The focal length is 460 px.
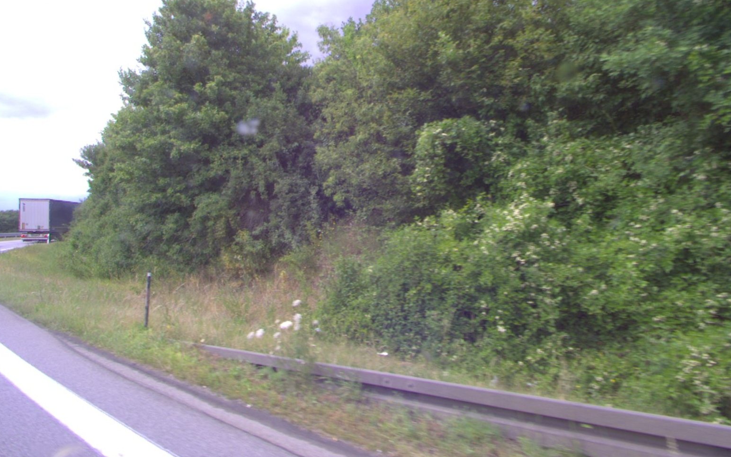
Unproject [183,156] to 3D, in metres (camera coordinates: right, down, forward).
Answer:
(-5.60, -2.12, 14.19)

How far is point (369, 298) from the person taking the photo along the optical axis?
285 inches

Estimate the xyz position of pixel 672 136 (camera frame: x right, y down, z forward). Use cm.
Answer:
(390, -113, 593)

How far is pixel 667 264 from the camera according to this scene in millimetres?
5597

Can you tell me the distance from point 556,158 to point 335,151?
17.1 ft

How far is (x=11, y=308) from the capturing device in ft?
28.4

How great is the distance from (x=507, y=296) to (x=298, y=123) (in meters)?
9.32

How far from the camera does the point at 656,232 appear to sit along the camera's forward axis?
237 inches

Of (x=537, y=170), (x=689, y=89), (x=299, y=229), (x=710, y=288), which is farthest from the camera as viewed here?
(x=299, y=229)

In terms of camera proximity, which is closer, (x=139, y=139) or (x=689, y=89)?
(x=689, y=89)

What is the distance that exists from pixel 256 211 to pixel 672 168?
9292mm

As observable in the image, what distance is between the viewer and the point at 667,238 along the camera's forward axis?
18.6 feet

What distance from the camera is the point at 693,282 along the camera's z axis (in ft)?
18.0

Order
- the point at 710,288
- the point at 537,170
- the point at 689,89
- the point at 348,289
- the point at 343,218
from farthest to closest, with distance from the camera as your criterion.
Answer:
the point at 343,218, the point at 348,289, the point at 537,170, the point at 689,89, the point at 710,288

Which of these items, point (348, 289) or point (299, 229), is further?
point (299, 229)

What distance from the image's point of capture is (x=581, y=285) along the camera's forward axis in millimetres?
5954

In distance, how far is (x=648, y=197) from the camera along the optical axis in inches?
243

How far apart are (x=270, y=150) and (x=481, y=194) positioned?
6.20 meters

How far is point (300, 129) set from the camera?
13.1m

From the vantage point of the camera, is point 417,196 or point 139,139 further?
point 139,139

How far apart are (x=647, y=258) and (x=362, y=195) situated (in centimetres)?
702

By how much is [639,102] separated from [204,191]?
35.6ft

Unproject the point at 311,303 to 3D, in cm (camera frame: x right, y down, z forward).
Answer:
(-109, 145, 936)
